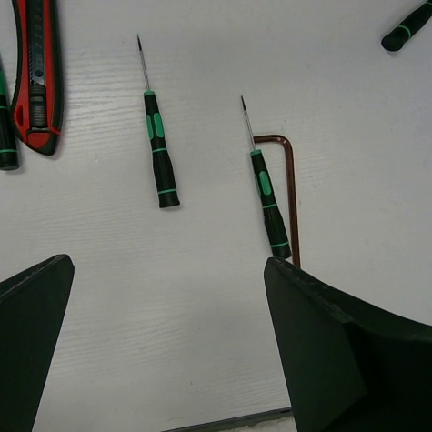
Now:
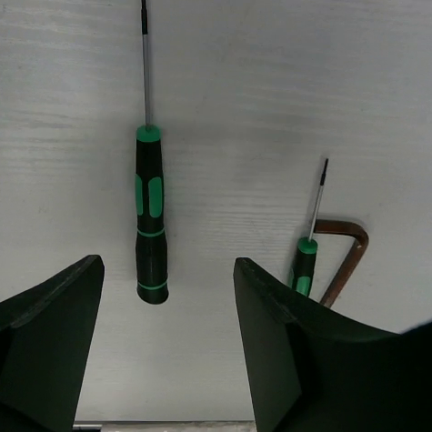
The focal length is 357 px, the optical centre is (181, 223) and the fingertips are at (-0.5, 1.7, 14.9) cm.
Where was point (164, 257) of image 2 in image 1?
[170, 168]
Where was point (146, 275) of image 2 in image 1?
[162, 181]
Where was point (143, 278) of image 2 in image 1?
[160, 185]
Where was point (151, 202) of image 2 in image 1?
[156, 127]
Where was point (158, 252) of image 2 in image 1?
[166, 162]
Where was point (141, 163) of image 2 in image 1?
[147, 107]
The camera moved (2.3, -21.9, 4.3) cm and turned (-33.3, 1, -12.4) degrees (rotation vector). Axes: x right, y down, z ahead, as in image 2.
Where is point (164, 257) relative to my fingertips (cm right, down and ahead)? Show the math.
Match in image 1: (170, 168)
Lens distortion: small
Corrected for the turn = (170, 168) rotated by (33.3, -1, 12.4) degrees = (203, -100)
Shift in y = -100 - 257 = -357 px
Pixels from centre = -100 - 223 = -323 px
Depth = (focal length * move down - pixels from centre * move ahead) / shift = (357 * (-21.9) - (-323) * 4.3) / (-357) = (-7818.3 - (-1388.9)) / (-357) = -6429.4 / (-357) = 18.0 cm
Right of the camera = (x - centre x) * depth / focal length = (164 - 181) * 18.0 / 357 = -0.9 cm
Down from the camera = (y - centre y) * depth / focal length = (257 - 223) * 18.0 / 357 = 1.7 cm
From the fingertips = (right, down, depth) - fingertips = (-0.9, 1.7, 18.0) - (-0.5, 1.7, 14.9) = (-0.4, 0.0, 3.1) cm
Between the fingers? no
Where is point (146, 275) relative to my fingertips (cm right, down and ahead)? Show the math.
Match in image 1: (162, 181)
Lens distortion: small
Corrected for the turn = (162, 181) rotated by (33.3, -1, 12.4) degrees = (189, -80)
Shift in y = -80 - 275 = -355 px
Pixels from centre = -80 - 223 = -303 px
Depth = (focal length * move down - pixels from centre * move ahead) / shift = (357 * (-21.9) - (-303) * 4.3) / (-355) = (-7818.3 - (-1302.9)) / (-355) = -6515.4 / (-355) = 18.4 cm
Right of the camera = (x - centre x) * depth / focal length = (146 - 181) * 18.4 / 357 = -1.8 cm
Down from the camera = (y - centre y) * depth / focal length = (275 - 223) * 18.4 / 357 = 2.7 cm
From the fingertips = (right, down, depth) - fingertips = (-1.8, 2.7, 18.4) - (-0.5, 1.7, 14.9) = (-1.3, 1.0, 3.5) cm
Between the fingers? no
